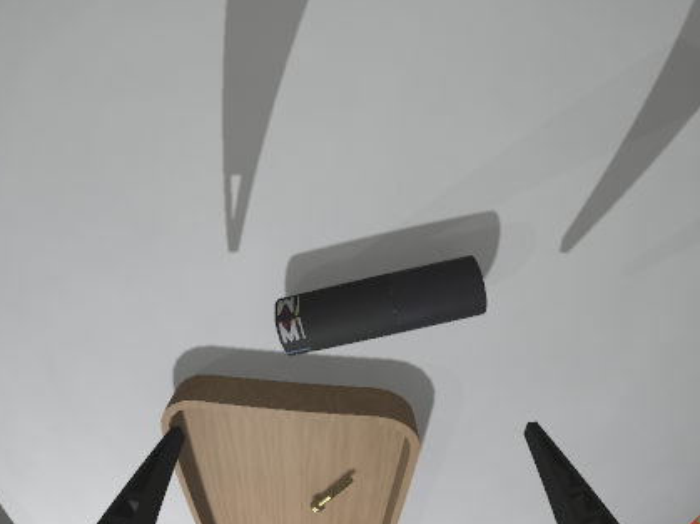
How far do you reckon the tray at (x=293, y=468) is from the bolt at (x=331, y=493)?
The vector from the tray at (x=293, y=468) to the bolt at (x=331, y=493) has a length of 2.5 cm.
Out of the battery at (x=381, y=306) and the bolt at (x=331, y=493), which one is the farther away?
Of the battery at (x=381, y=306) and the bolt at (x=331, y=493), the one with the larger depth is the bolt.
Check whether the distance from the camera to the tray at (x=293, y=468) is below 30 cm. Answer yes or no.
Yes
